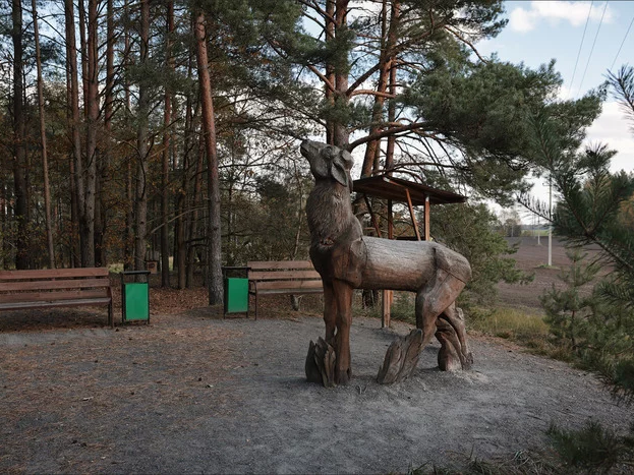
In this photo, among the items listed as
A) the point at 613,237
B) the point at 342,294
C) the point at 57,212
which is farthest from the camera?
the point at 57,212

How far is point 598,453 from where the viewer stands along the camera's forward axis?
2.01m

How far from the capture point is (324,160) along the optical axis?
4880 millimetres

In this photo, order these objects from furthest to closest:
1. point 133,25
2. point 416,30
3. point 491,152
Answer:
point 133,25 → point 416,30 → point 491,152

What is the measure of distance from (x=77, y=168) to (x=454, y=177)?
9.09 meters

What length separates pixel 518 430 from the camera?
13.4 ft

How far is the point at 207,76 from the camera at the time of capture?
34.7 feet

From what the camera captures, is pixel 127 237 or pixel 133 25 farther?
pixel 127 237

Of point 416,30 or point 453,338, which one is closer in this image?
point 453,338

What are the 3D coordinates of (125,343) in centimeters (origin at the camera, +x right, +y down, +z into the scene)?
(-287, 159, 724)

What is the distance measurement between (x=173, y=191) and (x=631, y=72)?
15.1 metres

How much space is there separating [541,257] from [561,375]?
35431mm

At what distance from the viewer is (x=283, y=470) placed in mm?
3233

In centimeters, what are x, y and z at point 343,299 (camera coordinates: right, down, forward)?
(27, 64, 502)

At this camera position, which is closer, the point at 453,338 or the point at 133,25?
the point at 453,338

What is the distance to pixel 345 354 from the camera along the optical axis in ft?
16.6

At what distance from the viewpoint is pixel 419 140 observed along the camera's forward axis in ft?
35.1

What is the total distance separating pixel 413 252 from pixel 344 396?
1742mm

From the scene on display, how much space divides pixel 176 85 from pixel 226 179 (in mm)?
4875

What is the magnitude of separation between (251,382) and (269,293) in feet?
13.9

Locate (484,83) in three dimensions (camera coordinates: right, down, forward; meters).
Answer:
(2.83, -2.59, 8.20)

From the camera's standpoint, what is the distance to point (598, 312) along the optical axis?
792cm

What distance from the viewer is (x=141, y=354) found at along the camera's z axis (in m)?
6.57
